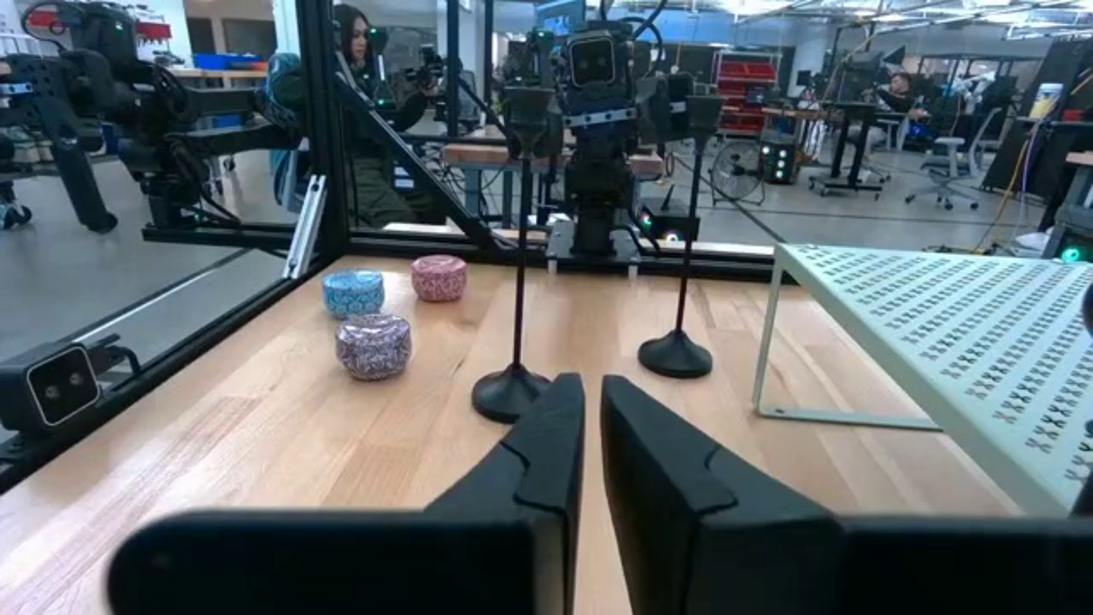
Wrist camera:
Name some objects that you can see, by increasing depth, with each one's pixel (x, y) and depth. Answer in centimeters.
light green perforated metal rack: [998, 352]; 25.0 cm
black stand with round base: [502, 397]; 42.7 cm
purple speckled round container: [374, 347]; 44.7 cm
black stand with round base: [673, 354]; 50.7 cm
blue speckled round container: [347, 292]; 55.9 cm
purple speckled round container: [436, 277]; 61.5 cm
black standing desk: [1056, 140]; 334.6 cm

